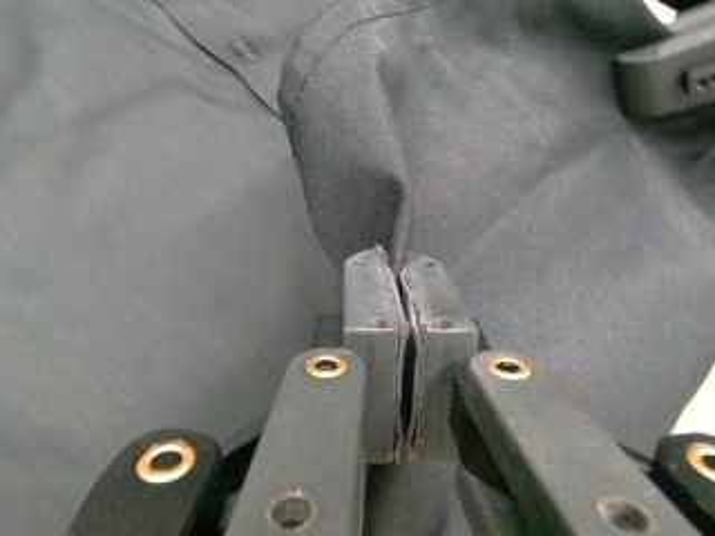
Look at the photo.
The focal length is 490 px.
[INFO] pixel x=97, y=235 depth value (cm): 16.6
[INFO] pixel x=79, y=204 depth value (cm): 17.0
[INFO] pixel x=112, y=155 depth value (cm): 18.4
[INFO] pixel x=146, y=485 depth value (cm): 5.2
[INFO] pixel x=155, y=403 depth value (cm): 14.1
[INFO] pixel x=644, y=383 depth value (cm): 15.9
